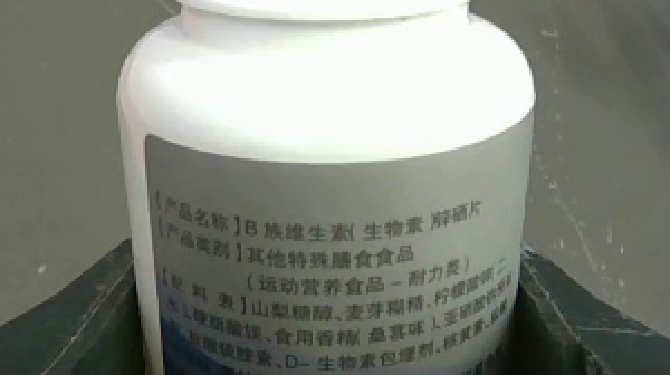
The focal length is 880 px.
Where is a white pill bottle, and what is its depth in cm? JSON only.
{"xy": [324, 121], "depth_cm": 8.7}
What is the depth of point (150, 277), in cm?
10.4
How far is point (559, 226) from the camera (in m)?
0.53
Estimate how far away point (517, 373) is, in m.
0.12
